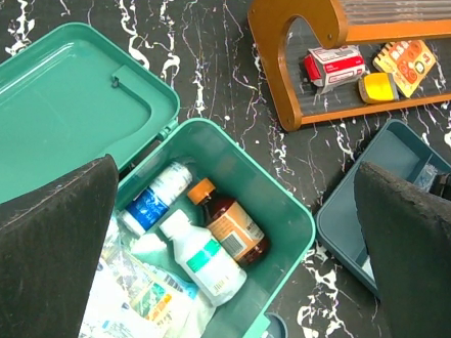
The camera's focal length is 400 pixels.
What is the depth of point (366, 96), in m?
0.57
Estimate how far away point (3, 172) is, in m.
0.34
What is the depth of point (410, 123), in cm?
60.1
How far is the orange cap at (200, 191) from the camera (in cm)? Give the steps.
Physical span ≈ 2.8 cm
Opposite edges: (191, 200), (210, 182)
Apparent span = sqrt((210 - 191)^2 + (200 - 182)^2) = 26 px
Distance from the camera = focal length * physical span / apparent span = 400 * 2.8 / 26 = 43.1 cm
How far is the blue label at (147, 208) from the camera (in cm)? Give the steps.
Physical span ≈ 3.1 cm
Opposite edges: (136, 220), (158, 198)
Apparent span = sqrt((158 - 136)^2 + (220 - 198)^2) = 31 px
Distance from the camera = focal length * physical span / apparent span = 400 * 3.1 / 31 = 40.0 cm
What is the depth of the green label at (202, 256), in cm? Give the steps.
Physical span ≈ 3.6 cm
Opposite edges: (190, 268), (217, 242)
Apparent span = sqrt((217 - 190)^2 + (268 - 242)^2) = 37 px
Distance from the camera = focal length * physical span / apparent span = 400 * 3.6 / 37 = 38.9 cm
